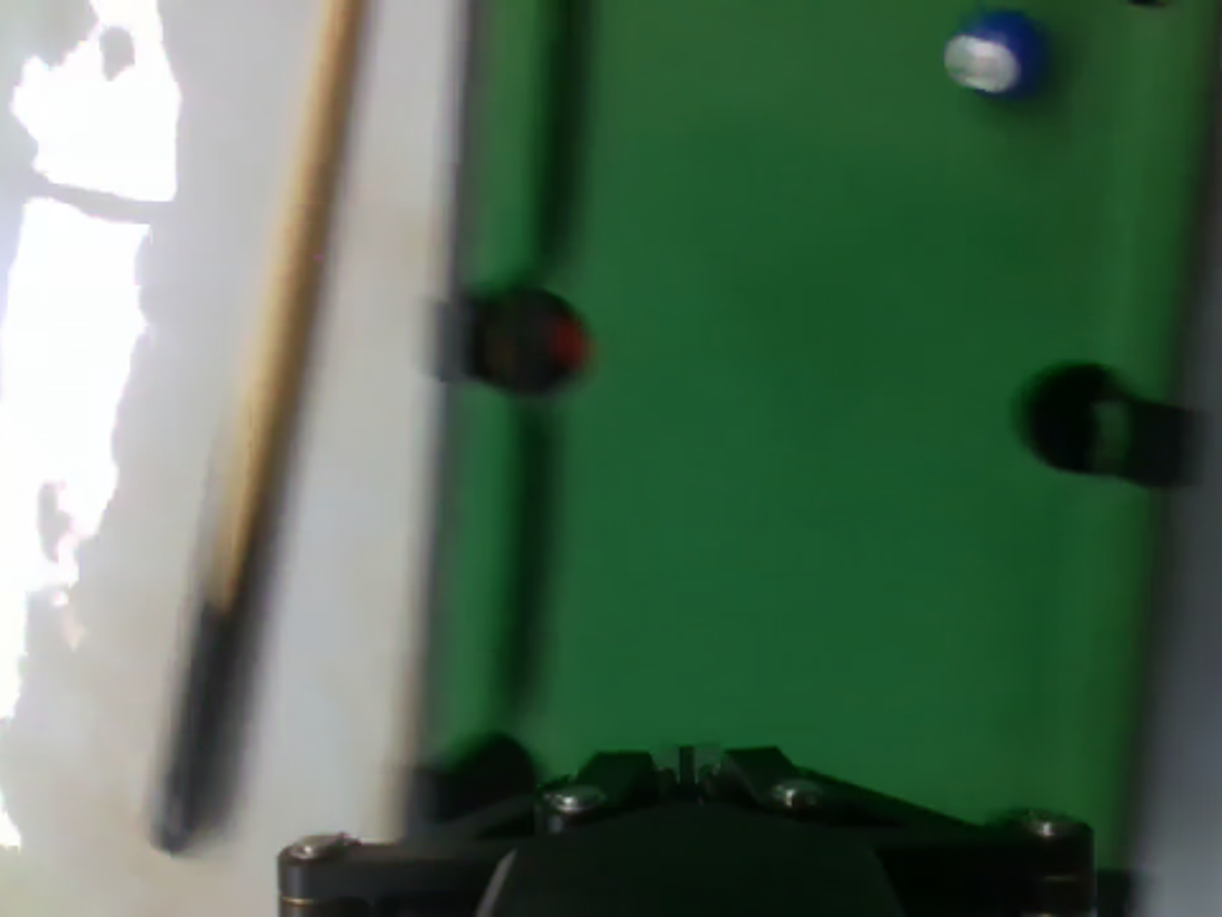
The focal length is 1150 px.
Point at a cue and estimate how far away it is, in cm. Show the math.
Pixel: (255, 454)
Edges: (229, 419), (294, 430)
Span in pixels = √((294 − 229)² + (430 − 419)²) = 66 px
Physical span ≈ 2.4 cm
Distance from the camera = focal length × physical span / span in pixels = 1150 × 2.4 / 66 = 41.8 cm
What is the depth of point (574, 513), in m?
0.361
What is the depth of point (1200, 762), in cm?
42.4
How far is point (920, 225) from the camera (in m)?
0.355
